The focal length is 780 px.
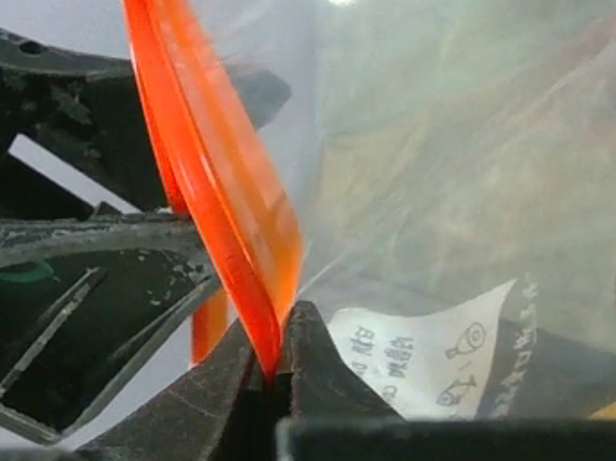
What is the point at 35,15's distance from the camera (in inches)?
23.04

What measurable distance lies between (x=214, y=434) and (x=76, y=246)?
11.0 cm

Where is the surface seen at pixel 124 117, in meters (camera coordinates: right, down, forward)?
(-0.054, -0.033, 0.228)

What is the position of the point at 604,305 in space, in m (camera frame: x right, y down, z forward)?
(0.096, 0.024, 0.251)

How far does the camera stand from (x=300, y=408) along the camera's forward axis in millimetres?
91

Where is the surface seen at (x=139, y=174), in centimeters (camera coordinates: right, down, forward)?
(-5.2, -1.7, 24.0)

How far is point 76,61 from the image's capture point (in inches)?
8.90

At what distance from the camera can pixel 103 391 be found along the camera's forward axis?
0.209 meters

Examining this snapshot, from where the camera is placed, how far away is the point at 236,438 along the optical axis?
0.274 feet

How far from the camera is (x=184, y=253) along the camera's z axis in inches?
7.28

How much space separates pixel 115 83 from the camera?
0.726 ft

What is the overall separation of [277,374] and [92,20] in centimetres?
55.4

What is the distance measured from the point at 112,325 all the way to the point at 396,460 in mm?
176

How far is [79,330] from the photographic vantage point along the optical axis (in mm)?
202

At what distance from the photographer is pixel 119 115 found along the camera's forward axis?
0.746 feet
